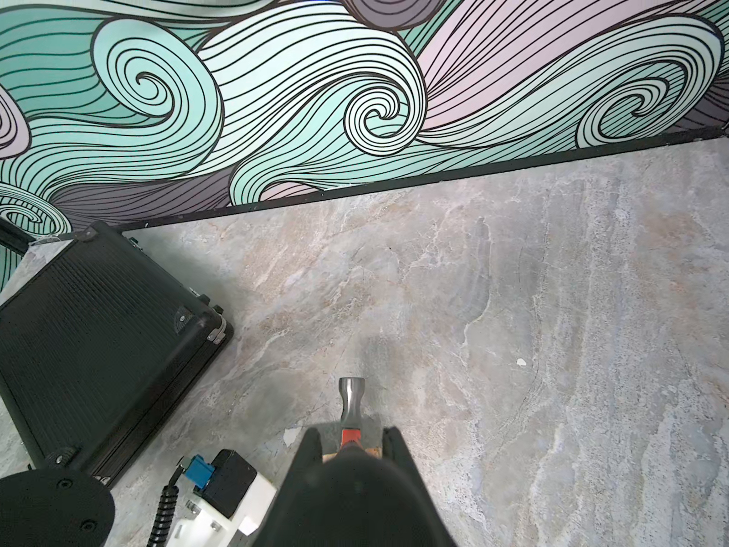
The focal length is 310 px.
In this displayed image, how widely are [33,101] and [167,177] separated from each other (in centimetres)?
17.1

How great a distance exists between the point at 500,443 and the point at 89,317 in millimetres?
485

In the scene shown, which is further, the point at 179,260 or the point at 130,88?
the point at 179,260

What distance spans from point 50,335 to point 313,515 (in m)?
0.48

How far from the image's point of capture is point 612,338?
32.9 cm

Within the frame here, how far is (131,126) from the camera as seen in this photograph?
0.42 m

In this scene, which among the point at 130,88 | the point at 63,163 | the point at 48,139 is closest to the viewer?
the point at 130,88

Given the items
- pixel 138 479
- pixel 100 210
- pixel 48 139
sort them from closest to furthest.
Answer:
pixel 138 479 < pixel 48 139 < pixel 100 210

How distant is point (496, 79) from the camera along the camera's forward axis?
0.40 m

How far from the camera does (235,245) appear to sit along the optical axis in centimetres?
46.5

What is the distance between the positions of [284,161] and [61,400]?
1.288 feet

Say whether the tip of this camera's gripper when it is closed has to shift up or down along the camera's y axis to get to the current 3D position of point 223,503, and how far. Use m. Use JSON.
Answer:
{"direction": "down", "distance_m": 0.094}

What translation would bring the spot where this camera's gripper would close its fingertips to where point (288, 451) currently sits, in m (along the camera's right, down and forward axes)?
(-0.073, 0.120, 0.215)

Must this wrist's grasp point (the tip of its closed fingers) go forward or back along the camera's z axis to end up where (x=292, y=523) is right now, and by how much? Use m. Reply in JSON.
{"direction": "back", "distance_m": 0.034}

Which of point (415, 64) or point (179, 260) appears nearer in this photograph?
point (415, 64)

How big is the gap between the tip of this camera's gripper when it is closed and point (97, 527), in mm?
139

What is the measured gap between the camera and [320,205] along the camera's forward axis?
480 mm

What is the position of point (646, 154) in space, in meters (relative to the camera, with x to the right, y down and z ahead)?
(0.379, -0.149, 0.435)

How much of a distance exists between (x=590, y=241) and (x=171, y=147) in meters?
0.58

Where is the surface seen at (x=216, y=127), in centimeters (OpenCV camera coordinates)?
(-21.4, -19.6, 42.8)

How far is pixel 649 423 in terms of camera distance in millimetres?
290

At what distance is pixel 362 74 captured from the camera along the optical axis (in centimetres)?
38.7

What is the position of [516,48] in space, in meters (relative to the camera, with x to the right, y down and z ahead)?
(0.180, -0.250, 0.374)

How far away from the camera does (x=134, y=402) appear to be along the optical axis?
0.989 feet

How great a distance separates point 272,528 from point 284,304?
1.151 feet

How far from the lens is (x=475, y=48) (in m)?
0.37

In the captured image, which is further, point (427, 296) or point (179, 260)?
point (179, 260)
